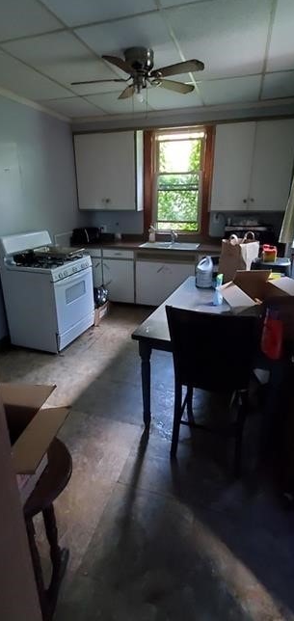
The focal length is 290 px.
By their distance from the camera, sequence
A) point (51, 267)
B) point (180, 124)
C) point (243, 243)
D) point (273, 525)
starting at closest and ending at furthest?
point (273, 525)
point (243, 243)
point (51, 267)
point (180, 124)

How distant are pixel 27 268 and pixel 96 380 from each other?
4.03 ft

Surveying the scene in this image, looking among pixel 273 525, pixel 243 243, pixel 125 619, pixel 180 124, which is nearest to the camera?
pixel 125 619

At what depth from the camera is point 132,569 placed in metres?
1.31

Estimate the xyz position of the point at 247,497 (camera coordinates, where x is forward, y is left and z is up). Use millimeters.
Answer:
(1595, -509, -944)

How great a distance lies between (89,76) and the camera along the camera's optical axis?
2.39 m

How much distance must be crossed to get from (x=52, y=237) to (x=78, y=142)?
138cm

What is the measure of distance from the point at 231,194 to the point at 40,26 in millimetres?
2521

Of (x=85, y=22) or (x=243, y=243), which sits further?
(x=243, y=243)

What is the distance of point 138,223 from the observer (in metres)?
4.22

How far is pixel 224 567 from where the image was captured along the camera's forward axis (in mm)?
1320

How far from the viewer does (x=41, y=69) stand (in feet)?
7.37

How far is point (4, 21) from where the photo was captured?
161 centimetres

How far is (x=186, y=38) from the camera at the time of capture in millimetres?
1835

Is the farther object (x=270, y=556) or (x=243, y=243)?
(x=243, y=243)

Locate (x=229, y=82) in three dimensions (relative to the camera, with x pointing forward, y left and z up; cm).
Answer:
(260, -77, 212)

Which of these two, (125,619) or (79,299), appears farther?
(79,299)

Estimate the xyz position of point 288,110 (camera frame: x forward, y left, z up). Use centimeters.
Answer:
(308, -154, 218)

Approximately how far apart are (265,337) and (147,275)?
2467mm

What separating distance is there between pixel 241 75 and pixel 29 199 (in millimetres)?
2402

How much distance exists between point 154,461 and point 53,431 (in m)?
1.12

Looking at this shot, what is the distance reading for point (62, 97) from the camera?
291 centimetres

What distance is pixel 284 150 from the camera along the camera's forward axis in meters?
3.18
